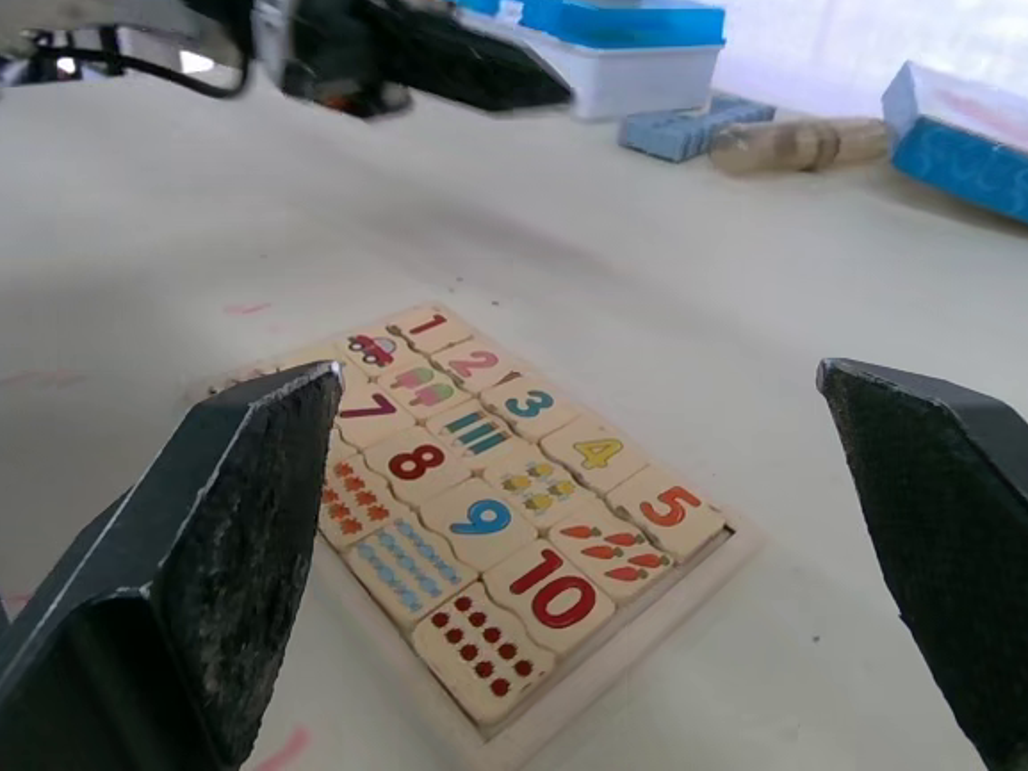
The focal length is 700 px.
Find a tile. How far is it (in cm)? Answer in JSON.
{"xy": [480, 650], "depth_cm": 20.2}
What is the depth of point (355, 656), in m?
0.20
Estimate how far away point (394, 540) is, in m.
0.23
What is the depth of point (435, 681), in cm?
19.6
